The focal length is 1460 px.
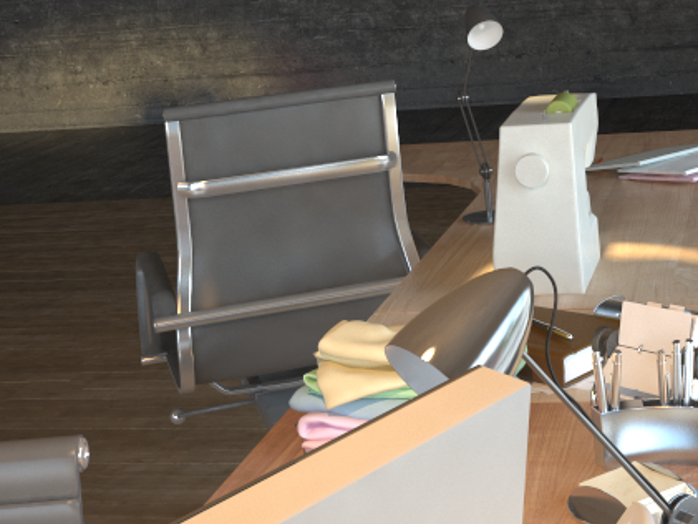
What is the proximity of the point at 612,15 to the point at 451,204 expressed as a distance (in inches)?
136

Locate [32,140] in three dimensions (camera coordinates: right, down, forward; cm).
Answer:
(-220, -85, 1030)

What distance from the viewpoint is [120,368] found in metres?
4.64

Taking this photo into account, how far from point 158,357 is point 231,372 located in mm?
297

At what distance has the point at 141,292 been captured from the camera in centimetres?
308

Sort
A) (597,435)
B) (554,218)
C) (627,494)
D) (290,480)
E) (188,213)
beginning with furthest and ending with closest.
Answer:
(188,213) > (554,218) > (627,494) > (597,435) > (290,480)

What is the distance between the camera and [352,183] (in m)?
2.81

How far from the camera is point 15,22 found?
10563mm

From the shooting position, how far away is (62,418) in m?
4.25

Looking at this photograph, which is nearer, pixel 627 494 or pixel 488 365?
pixel 488 365

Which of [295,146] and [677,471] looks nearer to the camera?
[677,471]

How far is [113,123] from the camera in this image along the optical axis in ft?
34.6

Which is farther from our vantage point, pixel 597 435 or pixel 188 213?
pixel 188 213

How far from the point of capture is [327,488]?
0.61 meters

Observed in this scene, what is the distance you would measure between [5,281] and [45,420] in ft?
5.88

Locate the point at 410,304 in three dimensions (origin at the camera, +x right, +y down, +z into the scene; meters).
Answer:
(0.09, 0.06, 2.28)

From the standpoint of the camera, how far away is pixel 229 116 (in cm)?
273

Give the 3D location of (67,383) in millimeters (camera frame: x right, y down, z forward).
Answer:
(-842, 355, 4554)

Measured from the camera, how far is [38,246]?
650 cm

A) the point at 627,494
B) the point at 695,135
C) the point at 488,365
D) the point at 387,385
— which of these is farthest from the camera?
the point at 695,135

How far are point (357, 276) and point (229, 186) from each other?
0.31 metres

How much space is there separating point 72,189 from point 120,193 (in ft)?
1.29

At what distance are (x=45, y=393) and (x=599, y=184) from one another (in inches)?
83.7
